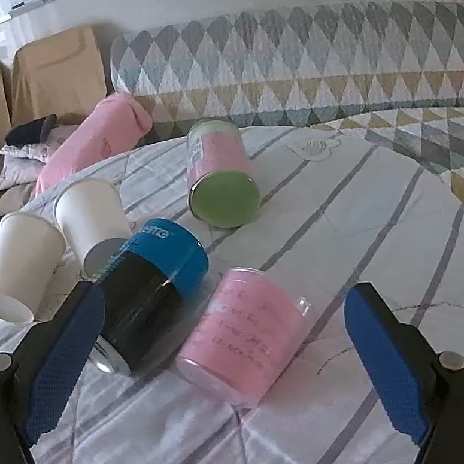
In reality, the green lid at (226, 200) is 6.5 cm wide.
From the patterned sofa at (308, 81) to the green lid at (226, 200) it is 108.9 cm.
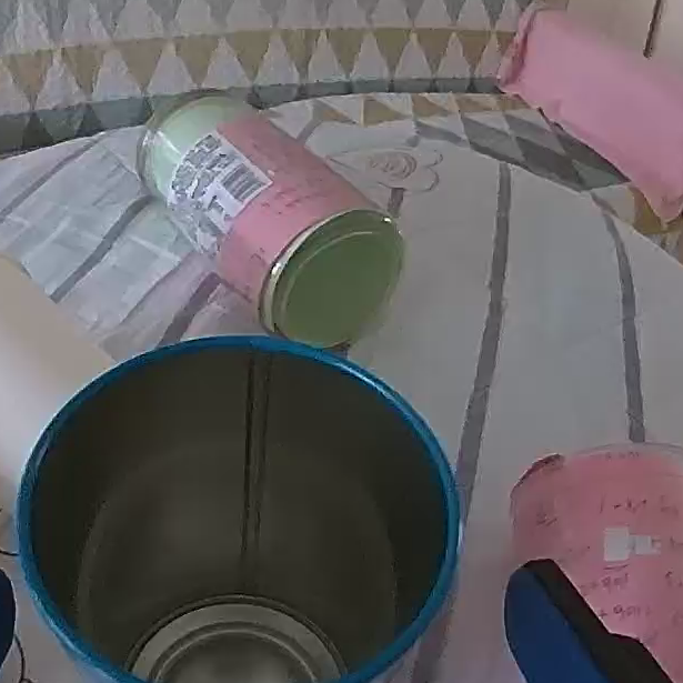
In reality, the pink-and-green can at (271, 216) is 6.2 cm wide.
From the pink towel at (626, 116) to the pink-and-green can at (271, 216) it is 122.1 cm.
